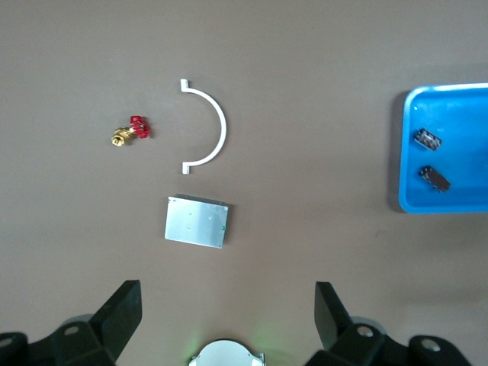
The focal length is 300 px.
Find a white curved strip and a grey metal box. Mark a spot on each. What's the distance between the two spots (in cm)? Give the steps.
White curved strip: at (185, 89), depth ≈ 61.5 cm
Grey metal box: at (195, 220), depth ≈ 64.7 cm
Difference across the image ≈ 27.7 cm
Depth difference = 64.7 − 61.5 = 3.2 cm
Distance = √(difference across the image² + depth difference²) = √(27.7² + 3.2²) = 27.9 cm
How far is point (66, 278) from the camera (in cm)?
73.0
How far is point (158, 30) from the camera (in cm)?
60.9
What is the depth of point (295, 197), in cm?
66.8
